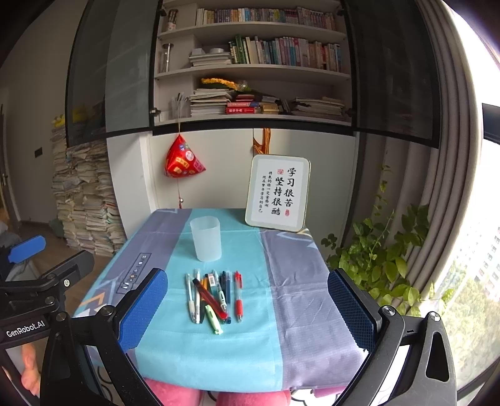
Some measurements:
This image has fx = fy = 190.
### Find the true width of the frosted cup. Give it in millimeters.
66 millimetres

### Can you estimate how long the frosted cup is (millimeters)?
115 millimetres

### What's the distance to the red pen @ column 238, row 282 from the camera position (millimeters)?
400 millimetres

